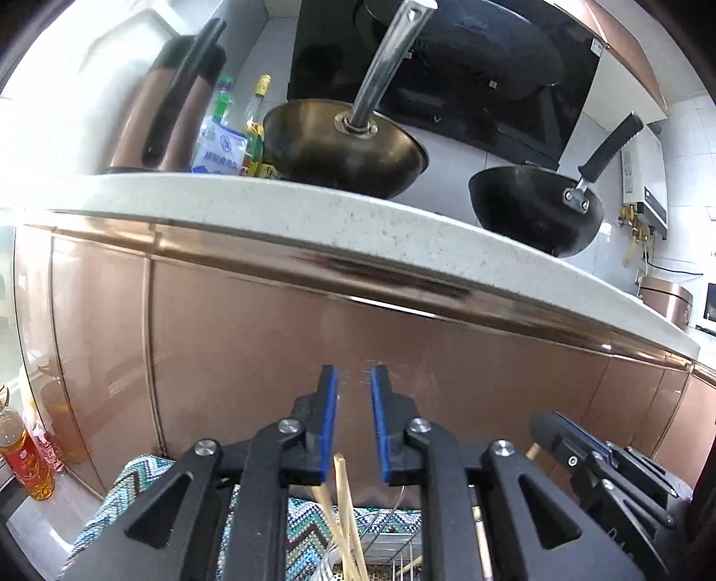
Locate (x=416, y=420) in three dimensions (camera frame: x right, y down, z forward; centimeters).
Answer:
(2.1, 4.0, 8.5)

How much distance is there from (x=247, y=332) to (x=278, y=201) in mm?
116

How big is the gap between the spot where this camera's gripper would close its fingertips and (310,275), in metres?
0.112

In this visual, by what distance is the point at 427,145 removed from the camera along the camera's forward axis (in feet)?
2.384

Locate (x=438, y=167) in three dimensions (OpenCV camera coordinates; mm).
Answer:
(256, -407, 739)

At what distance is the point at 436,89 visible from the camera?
581 millimetres

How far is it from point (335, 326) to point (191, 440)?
0.784ft

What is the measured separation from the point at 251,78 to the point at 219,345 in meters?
0.952

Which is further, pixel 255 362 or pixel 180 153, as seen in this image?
pixel 180 153

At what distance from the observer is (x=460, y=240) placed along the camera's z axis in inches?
8.20

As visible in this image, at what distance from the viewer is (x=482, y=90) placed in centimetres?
54.6

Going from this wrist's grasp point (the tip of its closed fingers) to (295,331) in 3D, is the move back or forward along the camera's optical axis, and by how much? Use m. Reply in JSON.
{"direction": "forward", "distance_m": 0.101}

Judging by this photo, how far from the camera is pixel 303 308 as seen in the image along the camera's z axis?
0.227 meters

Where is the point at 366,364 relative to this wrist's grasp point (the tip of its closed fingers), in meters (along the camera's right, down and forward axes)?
(0.011, 0.021, 0.107)

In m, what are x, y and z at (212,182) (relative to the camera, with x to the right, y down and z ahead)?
(-0.123, -0.102, 0.199)

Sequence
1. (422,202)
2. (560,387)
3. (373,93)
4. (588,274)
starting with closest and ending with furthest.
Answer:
(588,274) → (560,387) → (373,93) → (422,202)

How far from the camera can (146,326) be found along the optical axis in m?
0.232

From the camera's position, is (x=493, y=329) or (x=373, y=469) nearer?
(x=493, y=329)

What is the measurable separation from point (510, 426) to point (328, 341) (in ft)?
0.762

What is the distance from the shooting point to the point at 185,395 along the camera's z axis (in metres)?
0.248

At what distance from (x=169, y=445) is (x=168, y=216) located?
0.287 m

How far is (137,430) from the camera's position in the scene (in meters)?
0.263

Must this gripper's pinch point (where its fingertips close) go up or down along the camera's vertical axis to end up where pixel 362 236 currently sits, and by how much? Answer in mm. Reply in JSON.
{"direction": "up", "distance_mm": 85}

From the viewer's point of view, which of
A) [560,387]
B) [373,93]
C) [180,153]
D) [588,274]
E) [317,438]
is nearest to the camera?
[317,438]

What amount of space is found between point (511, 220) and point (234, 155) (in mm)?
553

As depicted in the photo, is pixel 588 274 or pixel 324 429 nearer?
pixel 324 429

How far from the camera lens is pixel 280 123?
14.70 inches
